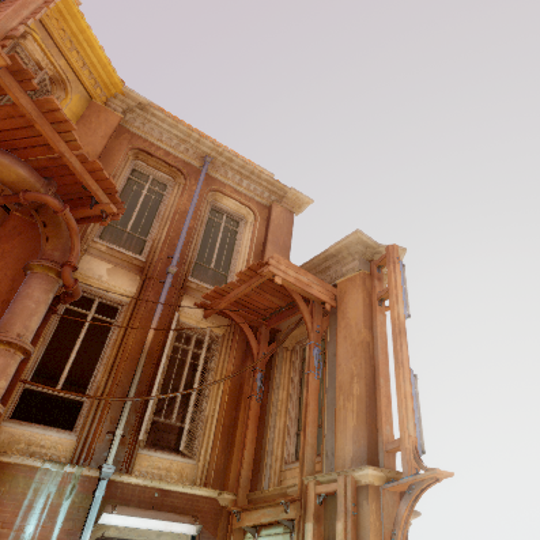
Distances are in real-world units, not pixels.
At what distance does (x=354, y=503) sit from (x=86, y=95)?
1050 centimetres

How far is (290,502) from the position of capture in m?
7.41

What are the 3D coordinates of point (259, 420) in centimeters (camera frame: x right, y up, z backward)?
(-16, -319, -979)

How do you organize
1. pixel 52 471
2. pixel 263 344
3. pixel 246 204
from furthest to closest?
1. pixel 246 204
2. pixel 263 344
3. pixel 52 471

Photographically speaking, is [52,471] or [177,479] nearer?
[52,471]

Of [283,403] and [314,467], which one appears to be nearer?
[314,467]

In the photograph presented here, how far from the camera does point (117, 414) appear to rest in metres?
8.58

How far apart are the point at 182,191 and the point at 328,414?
6809 mm

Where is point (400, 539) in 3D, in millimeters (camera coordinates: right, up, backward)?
(1864, -3740, -6239)

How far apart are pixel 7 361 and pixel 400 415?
6.02 meters

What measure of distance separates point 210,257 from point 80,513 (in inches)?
239

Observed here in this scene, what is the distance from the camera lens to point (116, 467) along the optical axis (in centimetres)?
795

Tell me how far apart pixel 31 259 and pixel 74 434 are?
3225 millimetres

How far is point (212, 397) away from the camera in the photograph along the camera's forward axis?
987cm

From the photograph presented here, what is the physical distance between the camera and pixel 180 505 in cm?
837

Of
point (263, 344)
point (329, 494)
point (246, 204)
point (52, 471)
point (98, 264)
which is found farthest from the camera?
point (246, 204)

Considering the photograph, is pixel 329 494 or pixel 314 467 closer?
pixel 329 494

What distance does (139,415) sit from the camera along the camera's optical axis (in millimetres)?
8761

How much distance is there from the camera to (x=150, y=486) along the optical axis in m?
8.25

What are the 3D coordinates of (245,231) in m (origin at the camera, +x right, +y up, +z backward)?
(-0.64, 1.15, -12.72)

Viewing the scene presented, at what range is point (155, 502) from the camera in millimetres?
8187

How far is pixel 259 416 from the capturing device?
387 inches

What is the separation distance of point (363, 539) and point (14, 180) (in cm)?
773
